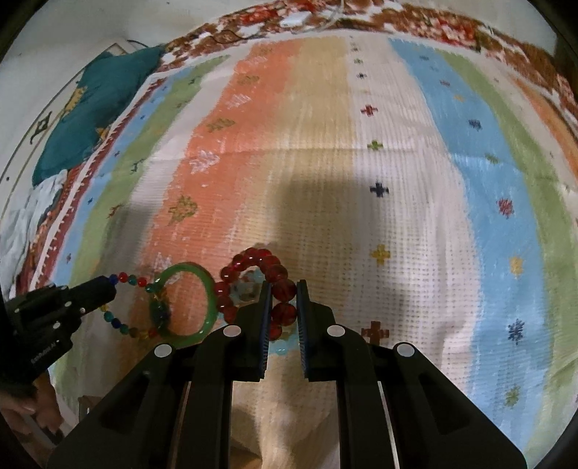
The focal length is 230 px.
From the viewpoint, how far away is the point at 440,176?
0.169m

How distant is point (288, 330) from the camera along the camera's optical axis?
14.6 centimetres

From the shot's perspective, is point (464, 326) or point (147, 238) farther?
point (147, 238)

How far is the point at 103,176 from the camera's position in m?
0.314

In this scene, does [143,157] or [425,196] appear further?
[143,157]

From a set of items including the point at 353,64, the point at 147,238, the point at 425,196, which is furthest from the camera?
the point at 353,64

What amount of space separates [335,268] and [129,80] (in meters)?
0.834

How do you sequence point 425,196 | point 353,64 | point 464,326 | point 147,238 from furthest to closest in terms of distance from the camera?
point 353,64 > point 147,238 > point 425,196 > point 464,326

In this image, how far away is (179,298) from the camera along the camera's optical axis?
0.579 feet

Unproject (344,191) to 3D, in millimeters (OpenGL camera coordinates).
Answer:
(47, 36, -185)

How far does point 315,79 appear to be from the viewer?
11.11 inches

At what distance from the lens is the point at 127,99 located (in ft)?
1.517

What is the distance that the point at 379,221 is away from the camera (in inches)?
6.58

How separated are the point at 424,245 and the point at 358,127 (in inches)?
5.67

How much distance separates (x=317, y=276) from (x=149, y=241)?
0.589 ft

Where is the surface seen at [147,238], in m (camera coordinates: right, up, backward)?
(-0.156, -0.004, -0.213)

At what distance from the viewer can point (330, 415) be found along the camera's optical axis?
11.2 centimetres

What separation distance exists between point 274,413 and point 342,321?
0.084 m

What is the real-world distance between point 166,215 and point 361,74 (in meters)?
0.338

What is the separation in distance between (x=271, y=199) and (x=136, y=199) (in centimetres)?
19.3

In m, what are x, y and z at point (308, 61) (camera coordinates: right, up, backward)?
(0.036, 0.313, -0.316)

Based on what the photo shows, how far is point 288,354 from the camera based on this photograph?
14.0cm

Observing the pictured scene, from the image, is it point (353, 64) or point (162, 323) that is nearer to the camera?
point (162, 323)
